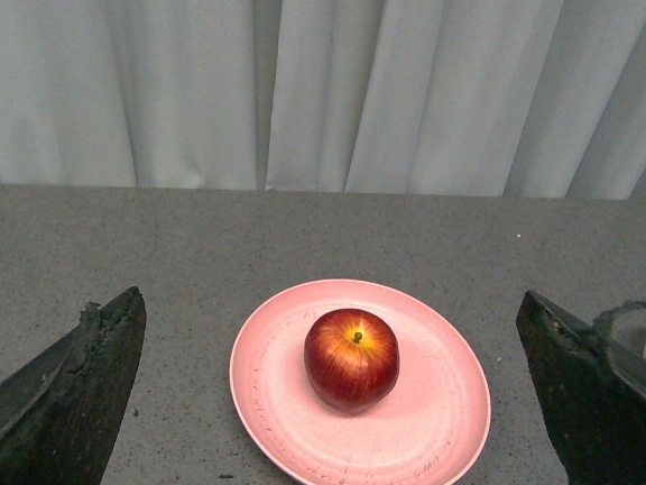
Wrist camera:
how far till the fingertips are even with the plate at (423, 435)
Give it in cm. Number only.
15.0
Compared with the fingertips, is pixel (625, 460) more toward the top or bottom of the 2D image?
bottom
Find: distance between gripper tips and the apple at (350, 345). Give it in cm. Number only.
27.2
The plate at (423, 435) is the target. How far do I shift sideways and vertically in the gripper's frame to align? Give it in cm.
right 10.3, down 26.8
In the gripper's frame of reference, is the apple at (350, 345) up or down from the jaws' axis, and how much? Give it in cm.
down 19.8
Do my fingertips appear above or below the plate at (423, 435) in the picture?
above
